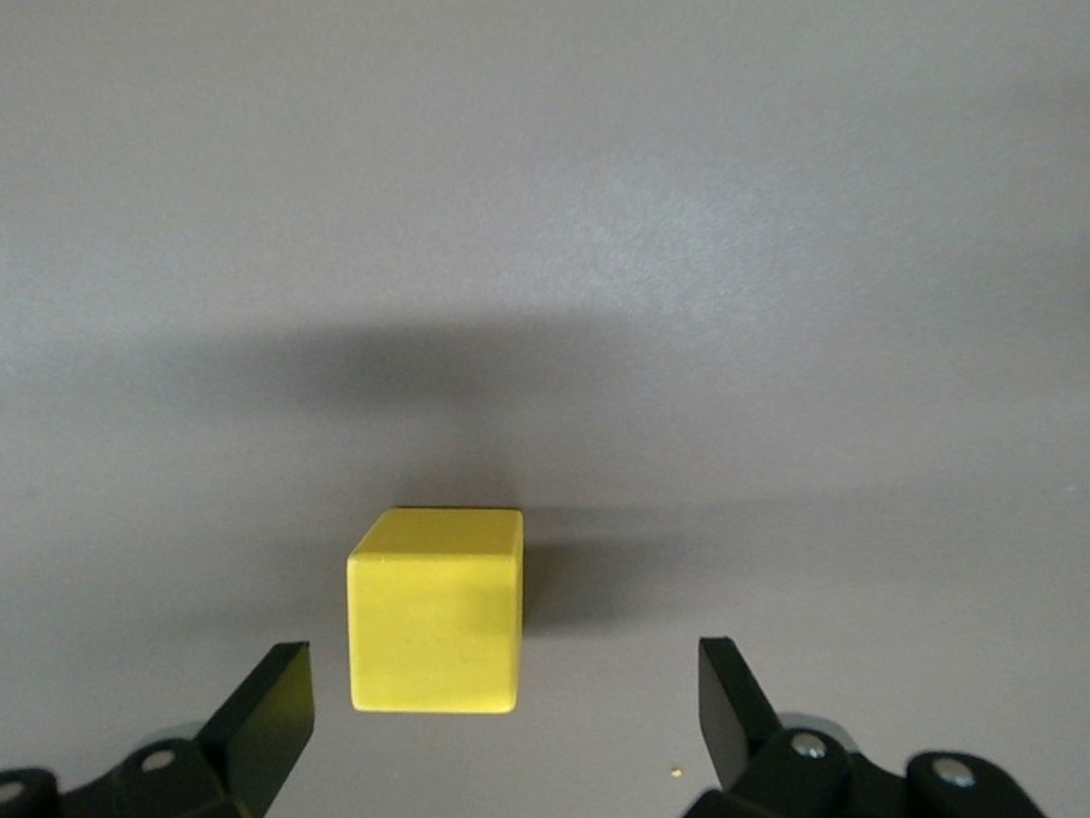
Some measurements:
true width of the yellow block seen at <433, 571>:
5 cm.
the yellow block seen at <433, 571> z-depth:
19 cm.
